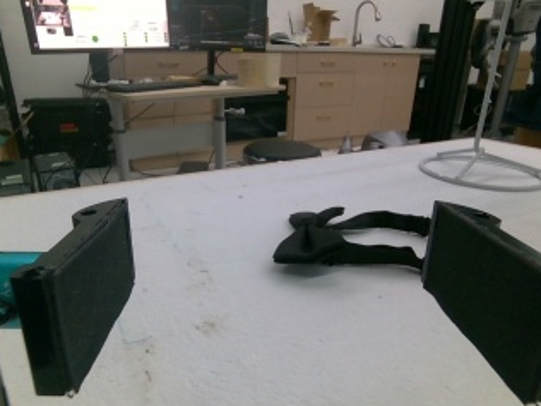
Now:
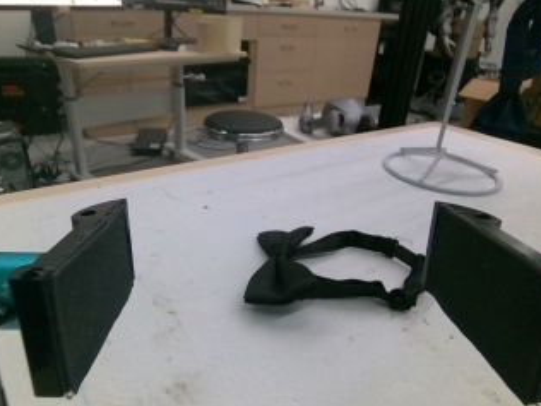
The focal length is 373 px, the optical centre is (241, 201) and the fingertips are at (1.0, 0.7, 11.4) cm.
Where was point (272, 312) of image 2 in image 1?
[301, 274]
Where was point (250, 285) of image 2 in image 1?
[280, 247]
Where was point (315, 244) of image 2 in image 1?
[345, 223]
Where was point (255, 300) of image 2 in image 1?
[284, 259]
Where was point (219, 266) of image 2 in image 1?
[251, 238]
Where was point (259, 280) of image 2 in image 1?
[288, 242]
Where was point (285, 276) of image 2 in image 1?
[313, 240]
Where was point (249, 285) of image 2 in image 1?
[278, 247]
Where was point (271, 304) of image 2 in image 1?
[299, 262]
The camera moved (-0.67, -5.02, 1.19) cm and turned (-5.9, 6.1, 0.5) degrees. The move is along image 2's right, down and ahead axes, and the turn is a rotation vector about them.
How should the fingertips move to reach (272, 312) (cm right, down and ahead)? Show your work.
Same point in image 1: (301, 274)
Lens distortion: small
With the camera's turn undone = (301, 274) rotated by (5.9, -6.1, -0.5) degrees = (261, 234)
Parallax in y = 234 - 312 = -78 px
Pixels from centre = 234 - 201 = 33 px
Depth = (focal length * move down - pixels from centre * move ahead) / parallax = (373 * (-5.02) - 33 * 1.19) / (-78) = (-1872.46 - 39.27) / (-78) = -1911.73 / (-78) = 24.5 cm
Right of the camera = (x - centre x) * depth / focal length = (272 - 241) * 24.5 / 373 = 2.0 cm
Down from the camera = (y - centre y) * depth / focal length = (312 - 201) * 24.5 / 373 = 7.3 cm
Offset = (right, down, depth) - fingertips = (2.0, 7.3, 24.5) - (1.0, 0.7, 11.4) = (1.0, 6.6, 13.1) cm
If I closed now, would that point be between the fingertips? no
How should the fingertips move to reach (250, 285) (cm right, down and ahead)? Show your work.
Same point in image 1: (280, 247)
Lens distortion: small
With the camera's turn undone = (280, 247) rotated by (5.9, -6.1, -0.5) degrees = (240, 208)
Parallax in y = 208 - 285 = -77 px
Pixels from centre = 208 - 201 = 7 px
Depth = (focal length * move down - pixels from centre * move ahead) / parallax = (373 * (-5.02) - 7 * 1.19) / (-77) = (-1872.46 - 8.33) / (-77) = -1880.79 / (-77) = 24.4 cm
Right of the camera = (x - centre x) * depth / focal length = (250 - 241) * 24.4 / 373 = 0.6 cm
Down from the camera = (y - centre y) * depth / focal length = (285 - 201) * 24.4 / 373 = 5.5 cm
Offset = (right, down, depth) - fingertips = (0.6, 5.5, 24.4) - (1.0, 0.7, 11.4) = (-0.4, 4.8, 13.0) cm
If I closed now, would that point be between the fingertips? no
